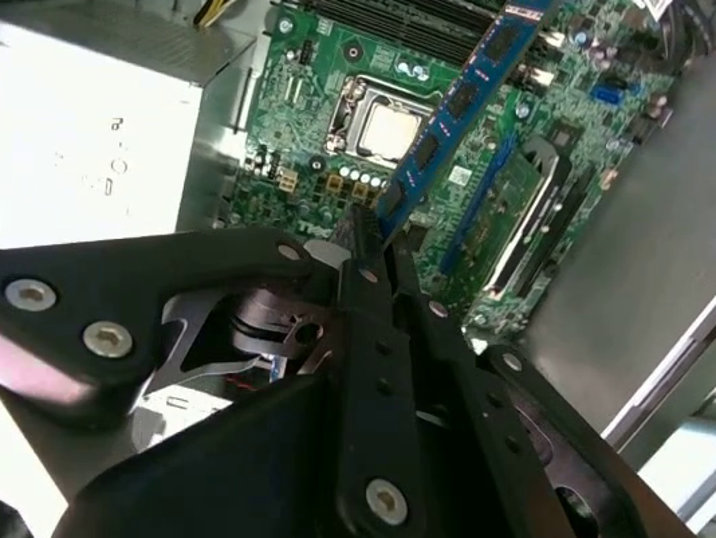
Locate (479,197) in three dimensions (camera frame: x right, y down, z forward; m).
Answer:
(0.081, -0.047, 0.361)

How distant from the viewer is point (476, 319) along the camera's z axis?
0.422 m

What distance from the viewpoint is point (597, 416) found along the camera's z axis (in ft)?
1.030

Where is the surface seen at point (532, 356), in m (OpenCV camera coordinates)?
(0.132, 0.066, 0.408)

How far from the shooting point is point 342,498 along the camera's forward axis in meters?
0.063

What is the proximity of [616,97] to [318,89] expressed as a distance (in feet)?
0.602

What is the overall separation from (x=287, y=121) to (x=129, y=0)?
115 millimetres

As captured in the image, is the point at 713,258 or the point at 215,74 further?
the point at 713,258

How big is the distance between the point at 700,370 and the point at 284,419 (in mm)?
246

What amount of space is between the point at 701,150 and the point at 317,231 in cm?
23.7

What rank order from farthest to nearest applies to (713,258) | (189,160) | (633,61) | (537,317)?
(537,317), (633,61), (713,258), (189,160)

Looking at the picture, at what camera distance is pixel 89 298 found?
7.7 centimetres

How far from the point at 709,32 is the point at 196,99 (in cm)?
25.5

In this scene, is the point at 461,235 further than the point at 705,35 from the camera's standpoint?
Yes

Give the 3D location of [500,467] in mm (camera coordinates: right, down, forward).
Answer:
(22, 30, 81)

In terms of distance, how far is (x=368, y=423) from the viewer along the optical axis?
7.7cm

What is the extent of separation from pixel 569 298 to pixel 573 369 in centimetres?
5.4

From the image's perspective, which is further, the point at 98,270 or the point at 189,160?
the point at 189,160

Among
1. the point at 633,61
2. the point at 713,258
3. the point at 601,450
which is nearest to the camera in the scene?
the point at 601,450

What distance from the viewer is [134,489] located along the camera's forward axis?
0.059 m

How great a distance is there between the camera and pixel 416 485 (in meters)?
0.071

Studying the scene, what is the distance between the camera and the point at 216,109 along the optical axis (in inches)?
9.86

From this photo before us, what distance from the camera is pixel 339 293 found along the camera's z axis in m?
0.119
